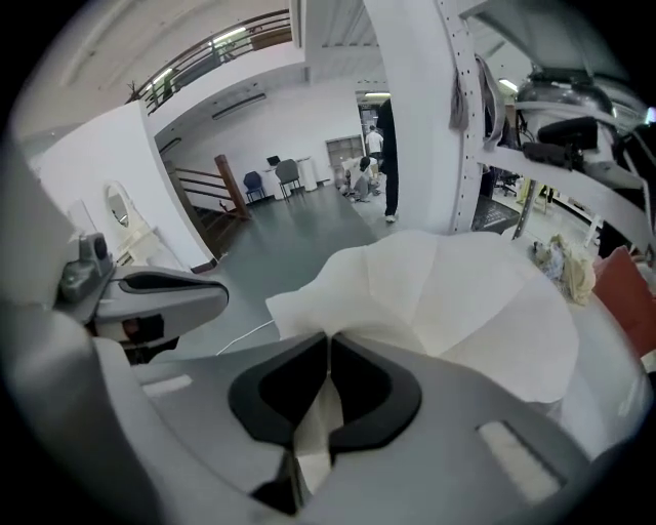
(1) How far is the surface at [211, 234] away from the surface at [243, 226]? Answer in m. Roughly is fine. Format: JSON
Solution: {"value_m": 0.6}
(2) If I'm looking through this camera, how far away is the surface at [211, 234]? Answer in m. Roughly is fine. Format: JSON
Solution: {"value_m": 1.9}
(3) Between the surface at [237, 289] and the surface at [212, 139], what's the distance? Answer in m. Roughly is fine. Format: JSON
Solution: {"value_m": 3.7}
(4) What is the distance between the camera and the surface at [237, 289]? Answer in m. Roughly is fine. Format: JSON
Solution: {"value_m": 1.2}
(5) Would you say the surface at [315, 156] sits under 7 m away from the camera? Format: JSON
Solution: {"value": true}
(6) How far is the surface at [212, 139] from where the picture was taken? Answer in m. Roughly is fine. Format: JSON
Solution: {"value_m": 2.4}
(7) Please report the distance between the lens and the surface at [361, 154]. Answer in m. Roughly is fine. Format: JSON
Solution: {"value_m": 3.3}
